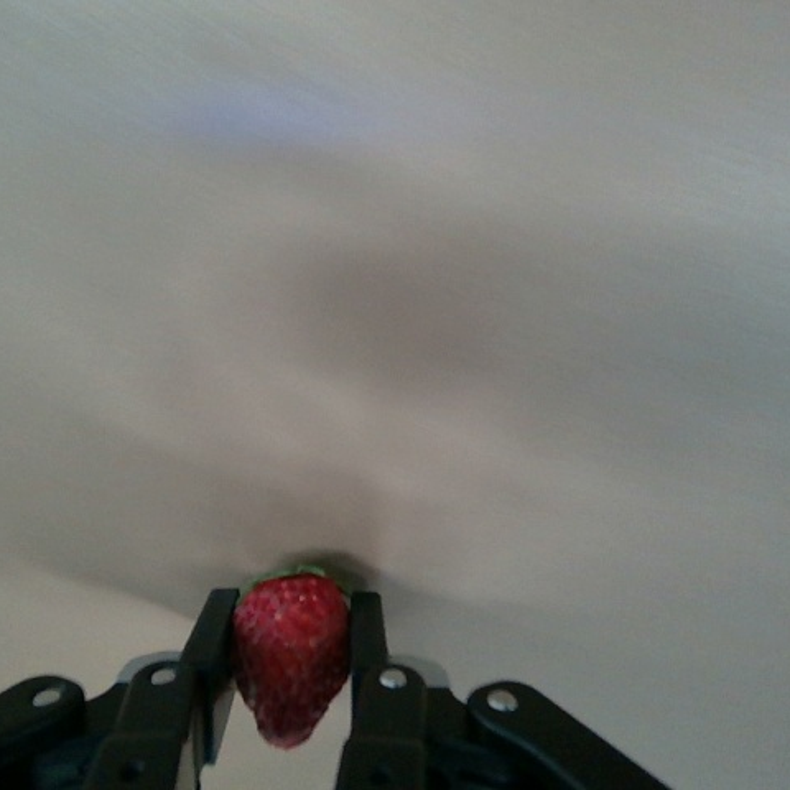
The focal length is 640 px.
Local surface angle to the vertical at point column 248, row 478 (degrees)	90
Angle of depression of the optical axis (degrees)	69
